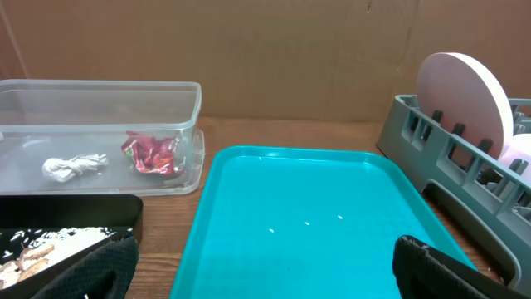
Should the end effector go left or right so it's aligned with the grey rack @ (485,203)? Right.
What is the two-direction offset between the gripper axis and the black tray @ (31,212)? 10.2 in left and 4.7 in down.
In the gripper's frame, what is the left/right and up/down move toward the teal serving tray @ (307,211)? 2.1 in right and 6.1 in down.
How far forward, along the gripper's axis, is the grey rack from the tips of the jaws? 7.1 in.
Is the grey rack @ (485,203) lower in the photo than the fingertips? No.
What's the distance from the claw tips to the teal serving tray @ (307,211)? 10.6 in.
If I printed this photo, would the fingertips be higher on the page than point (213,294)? Yes.
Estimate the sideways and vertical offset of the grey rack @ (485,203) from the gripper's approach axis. 10.1 in right and 4.7 in down.
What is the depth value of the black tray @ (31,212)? 11.6 in.
